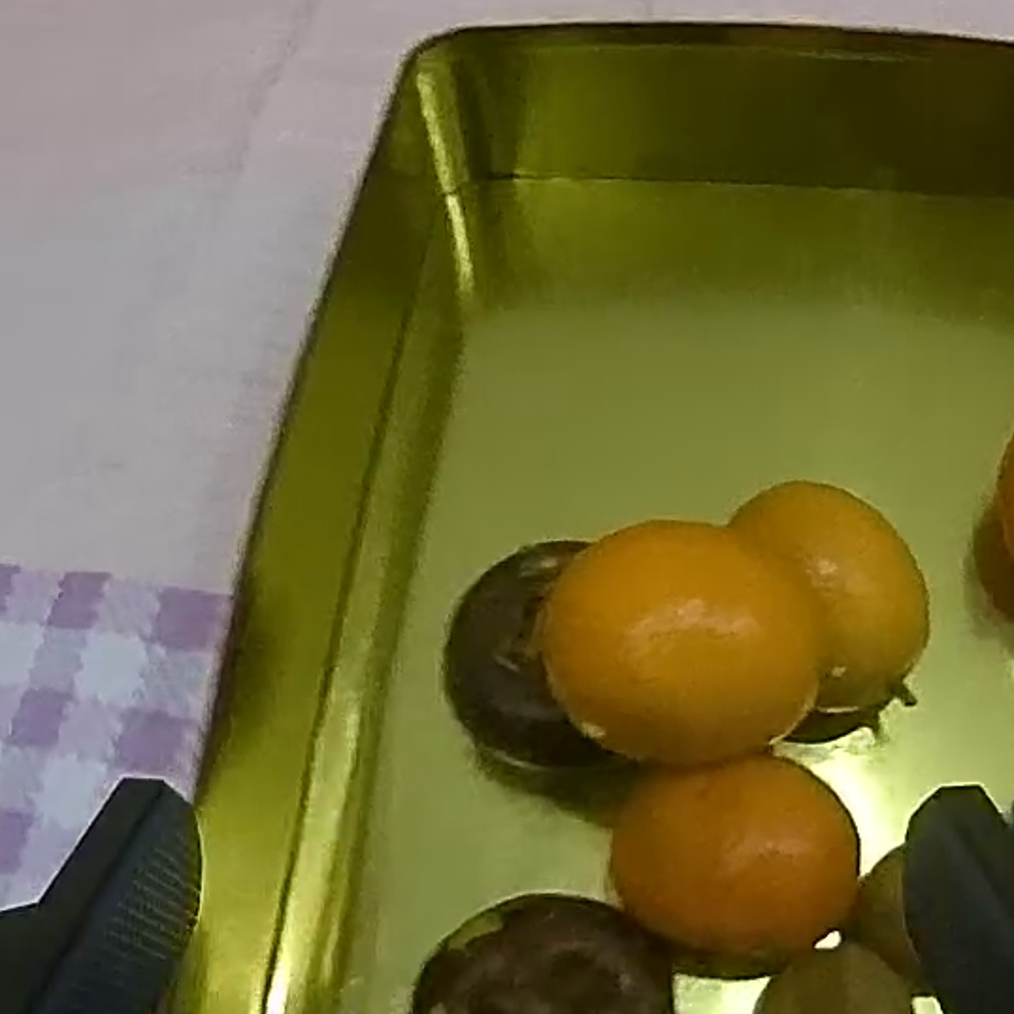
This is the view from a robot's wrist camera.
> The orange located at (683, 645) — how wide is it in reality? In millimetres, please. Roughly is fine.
40 millimeters.
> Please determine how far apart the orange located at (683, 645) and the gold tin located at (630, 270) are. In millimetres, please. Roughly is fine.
121 millimeters.
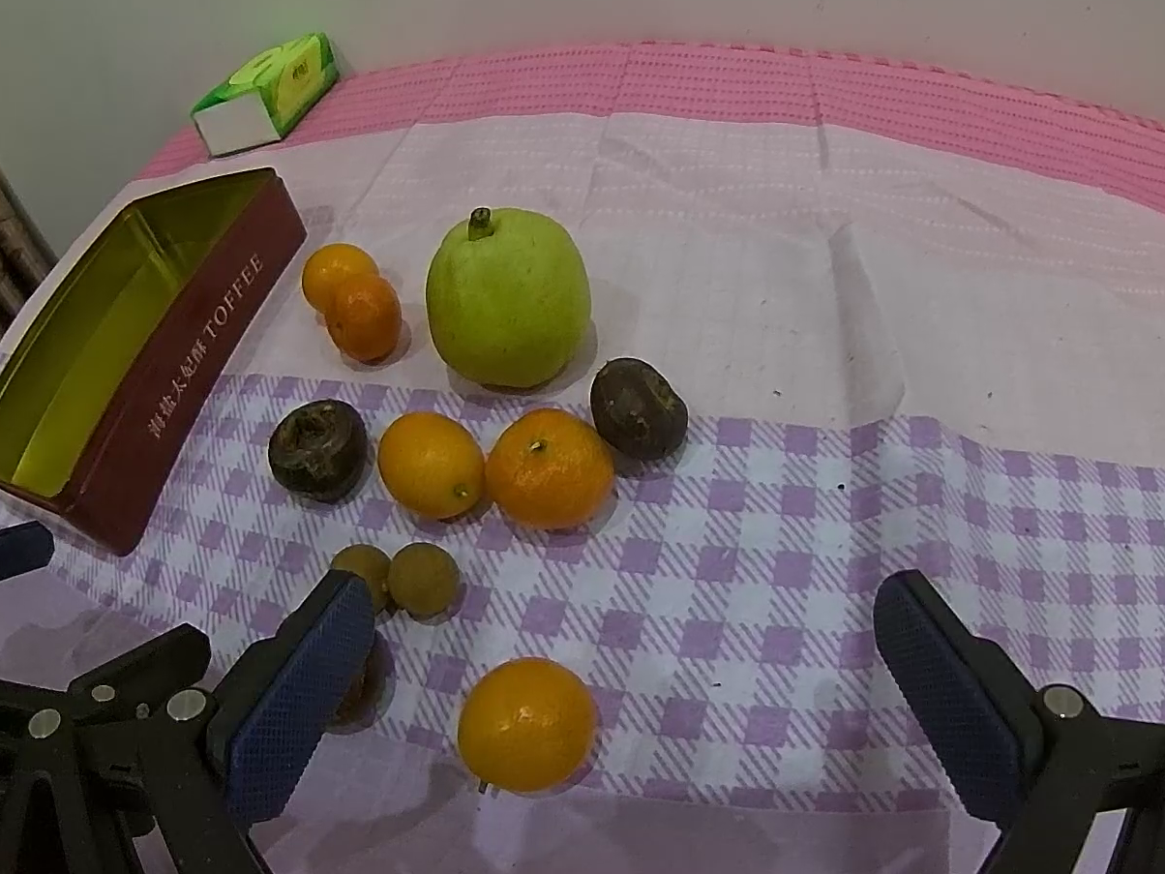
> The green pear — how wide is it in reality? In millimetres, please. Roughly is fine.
60 millimeters.
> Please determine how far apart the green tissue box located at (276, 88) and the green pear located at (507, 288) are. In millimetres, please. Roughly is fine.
407 millimeters.
